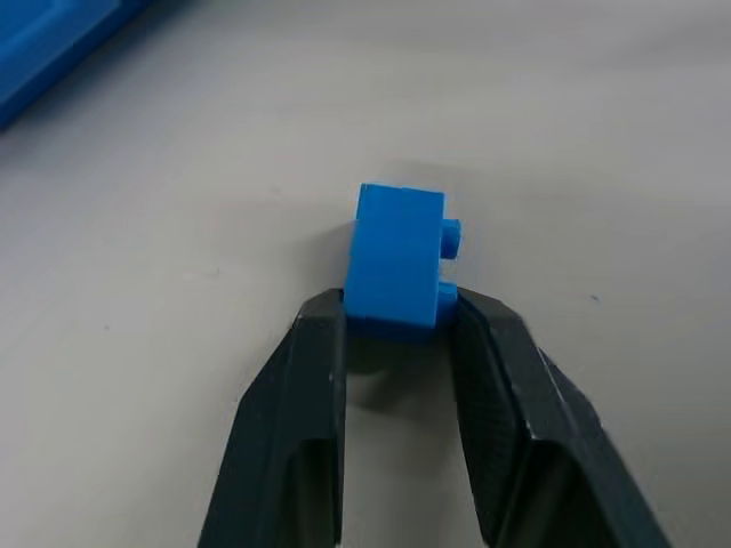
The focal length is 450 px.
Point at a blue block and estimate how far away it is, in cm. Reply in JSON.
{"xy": [398, 263], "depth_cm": 9.0}
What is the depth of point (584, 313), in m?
0.103
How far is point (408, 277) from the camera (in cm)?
8.8
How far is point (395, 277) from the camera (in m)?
0.088
